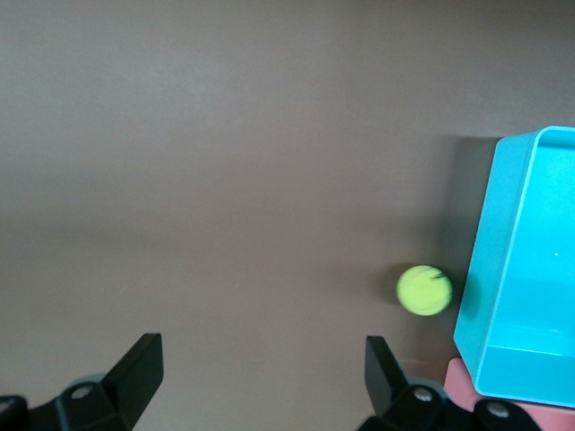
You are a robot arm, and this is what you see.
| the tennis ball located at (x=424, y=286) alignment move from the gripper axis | 7.3 inches right, 2.4 inches down |
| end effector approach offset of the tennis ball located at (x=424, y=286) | 10.6 inches |
